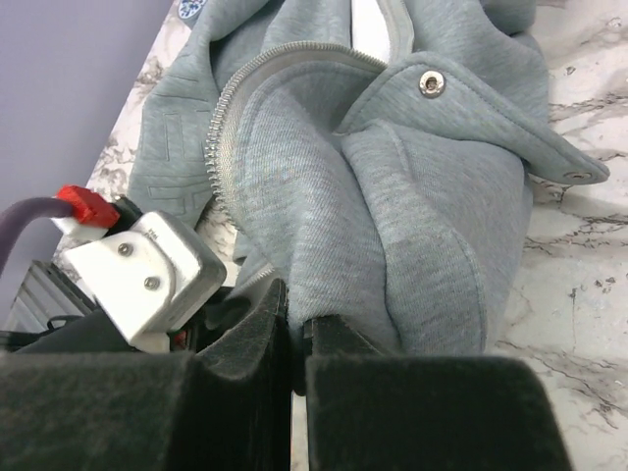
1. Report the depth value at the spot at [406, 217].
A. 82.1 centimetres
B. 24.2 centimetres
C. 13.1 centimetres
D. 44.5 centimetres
C. 13.1 centimetres
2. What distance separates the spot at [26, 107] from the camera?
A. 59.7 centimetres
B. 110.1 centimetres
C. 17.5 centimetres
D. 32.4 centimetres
A. 59.7 centimetres
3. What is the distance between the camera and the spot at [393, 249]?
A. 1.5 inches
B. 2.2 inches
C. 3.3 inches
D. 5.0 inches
D. 5.0 inches
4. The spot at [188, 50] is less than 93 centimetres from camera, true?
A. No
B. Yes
B. Yes
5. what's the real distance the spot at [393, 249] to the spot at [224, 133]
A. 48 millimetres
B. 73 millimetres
B. 73 millimetres
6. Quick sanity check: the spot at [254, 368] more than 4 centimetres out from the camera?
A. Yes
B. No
A. Yes
